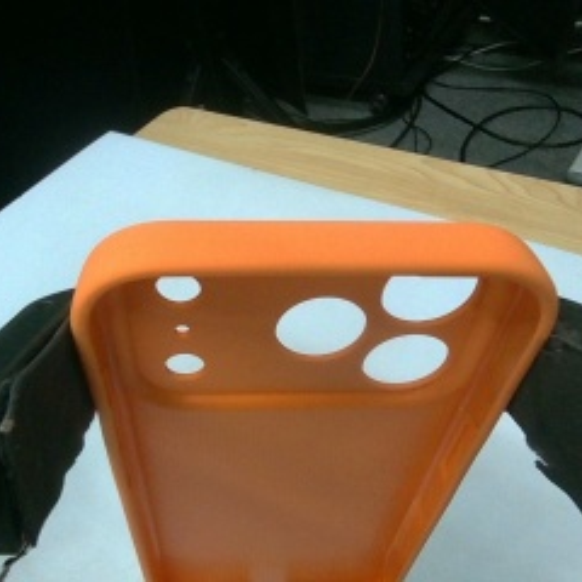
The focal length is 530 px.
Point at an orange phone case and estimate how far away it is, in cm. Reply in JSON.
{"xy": [292, 454], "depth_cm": 10.6}
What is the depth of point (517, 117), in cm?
153.4
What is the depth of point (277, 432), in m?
0.10
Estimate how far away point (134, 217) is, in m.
0.45
